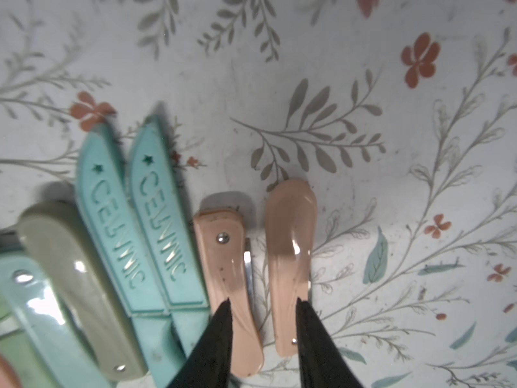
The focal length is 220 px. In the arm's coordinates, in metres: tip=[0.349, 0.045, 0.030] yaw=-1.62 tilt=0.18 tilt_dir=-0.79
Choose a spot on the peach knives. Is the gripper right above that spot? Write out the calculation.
Peach knives: at (222, 262)
Going straight down, the gripper lands at: (263, 277)
Offset right in the picture ≈ -0.020 m
Offset up in the picture ≈ 0.018 m
Picture right, in the arm's axes = (cos(yaw), sin(yaw)) = (cos(-1.62), sin(-1.62)) = (-0.049, -0.999)
Picture up, in the arm's axes = (-sin(yaw), cos(yaw)) = (0.999, -0.049)
Move = offset right × picture right + offset up × picture up = -0.020 × (-0.049, -0.999) + 0.018 × (0.999, -0.049) = (0.019, 0.019) m
Goal = tip + move = (0.349, 0.045) + (0.019, 0.019) = (0.368, 0.064) m
Distance to move = √(0.019² + 0.019²) = 0.027 m
Lined up (within 0.02 m)? 0.027 ≥ 0.02, so no
